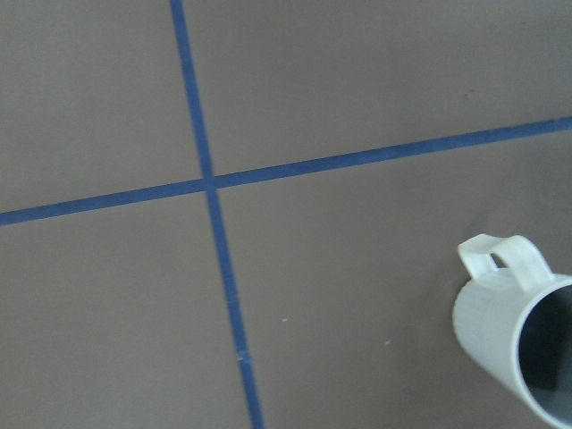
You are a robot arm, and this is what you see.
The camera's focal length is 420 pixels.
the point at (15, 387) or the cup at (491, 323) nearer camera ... cup at (491, 323)
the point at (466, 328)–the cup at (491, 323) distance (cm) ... 2.4
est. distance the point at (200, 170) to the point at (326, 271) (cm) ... 12.3
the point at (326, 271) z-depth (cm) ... 31.2
